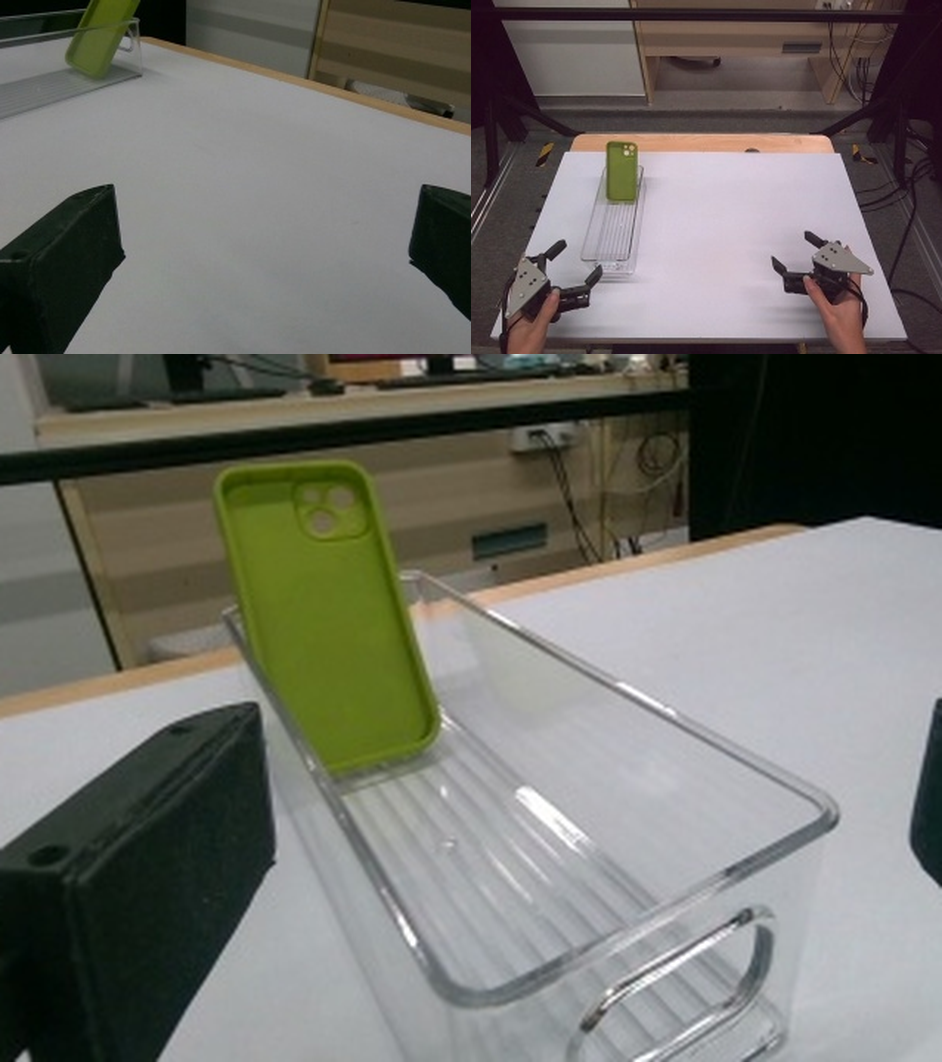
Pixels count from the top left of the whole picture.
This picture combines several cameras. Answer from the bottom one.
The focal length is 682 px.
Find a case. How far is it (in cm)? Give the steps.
Position in the image: (326, 619)
Endpoints: (281, 463), (371, 766)
Apparent size = sqrt((371 - 281)^2 + (766 - 463)^2) = 316 px
Actual size ≈ 15.4 cm
Depth = focal length * actual size / apparent size = 682 * 15.4 / 316 = 33.2 cm
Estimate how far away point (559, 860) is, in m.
0.252
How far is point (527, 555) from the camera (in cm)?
174.7
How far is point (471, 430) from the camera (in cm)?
121.0
